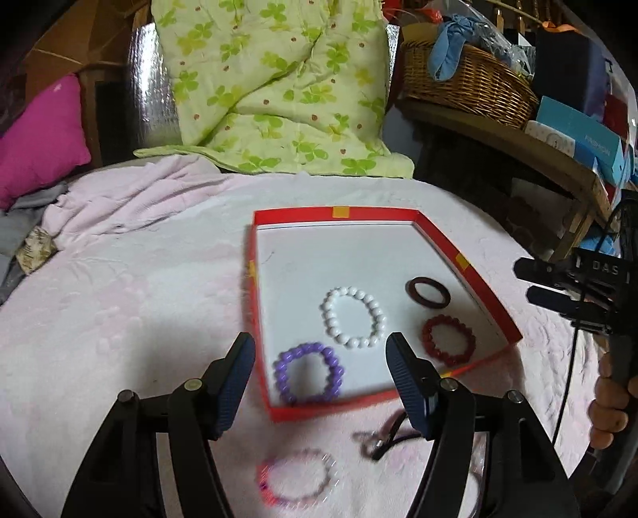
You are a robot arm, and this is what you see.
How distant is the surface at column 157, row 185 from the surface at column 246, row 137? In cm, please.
Roughly 36 centimetres in a straight line.
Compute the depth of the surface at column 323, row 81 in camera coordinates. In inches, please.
Estimated at 26 inches.
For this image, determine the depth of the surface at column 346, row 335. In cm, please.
It's roughly 21 centimetres from the lens.
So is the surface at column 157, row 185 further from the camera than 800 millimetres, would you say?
No
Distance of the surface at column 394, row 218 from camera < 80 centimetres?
Yes
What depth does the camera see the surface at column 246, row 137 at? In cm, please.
Estimated at 63 centimetres.
